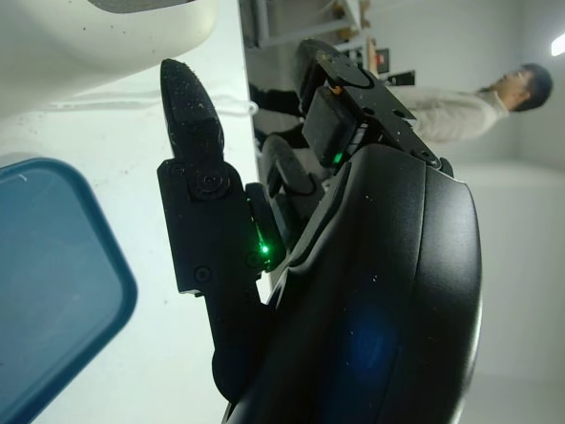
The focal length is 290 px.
Input: Can you tell how far the spot at (162, 406) is from the camera?
Output: 33.4 cm.
Input: Would you say the spot at (32, 185) or the spot at (137, 303) is farther from the camera?
Output: The spot at (137, 303).
Input: What's the depth to the spot at (533, 357)?
Output: 325.3 cm.
Input: Range to the spot at (219, 175)?
Output: 8.0 cm.
Input: depth from camera for the spot at (166, 297)
Output: 34.1 cm.
Input: Distance of the spot at (111, 137) from the lens?
Output: 27.2 cm.
Input: Distance from the spot at (166, 297) to the spot at (32, 185)?
Output: 18.7 cm.
